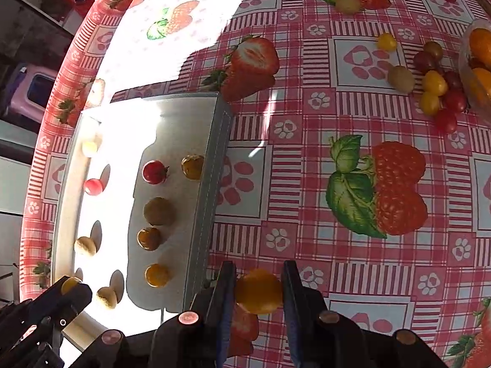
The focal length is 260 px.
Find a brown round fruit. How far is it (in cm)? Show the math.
Pixel: (159, 210)
Edge pixels: (159, 197), (159, 225)
Size in the image = 225 - 197 = 28 px
Actual size ≈ 2.5 cm
Depth = focal length × actual size / size in the image = 260 × 2.5 / 28 = 23.2 cm
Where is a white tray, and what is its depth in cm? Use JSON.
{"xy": [136, 131], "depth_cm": 26.1}
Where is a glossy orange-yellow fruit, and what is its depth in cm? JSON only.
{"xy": [259, 288], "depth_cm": 11.1}
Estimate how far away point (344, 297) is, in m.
0.182
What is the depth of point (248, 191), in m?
0.217
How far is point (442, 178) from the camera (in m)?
0.170
